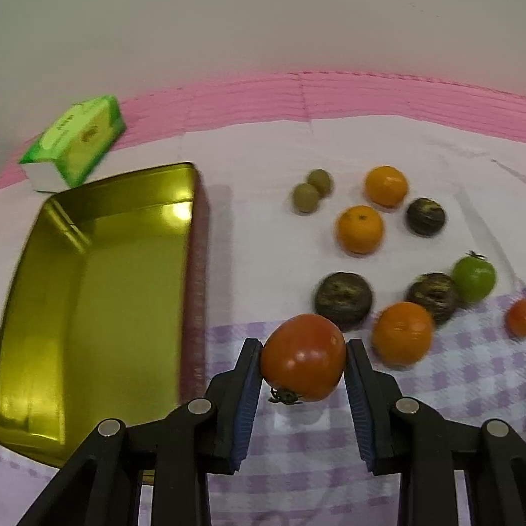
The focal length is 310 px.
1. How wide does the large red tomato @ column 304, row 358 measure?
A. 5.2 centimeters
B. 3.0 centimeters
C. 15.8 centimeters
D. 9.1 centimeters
B
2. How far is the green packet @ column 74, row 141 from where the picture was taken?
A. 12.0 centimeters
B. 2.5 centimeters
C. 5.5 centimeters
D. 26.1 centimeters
D
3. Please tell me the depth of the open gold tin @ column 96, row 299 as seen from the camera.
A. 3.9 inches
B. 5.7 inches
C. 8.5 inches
C
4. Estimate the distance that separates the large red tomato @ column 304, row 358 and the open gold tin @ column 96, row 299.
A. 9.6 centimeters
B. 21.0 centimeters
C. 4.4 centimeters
B
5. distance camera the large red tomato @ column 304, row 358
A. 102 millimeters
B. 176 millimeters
A
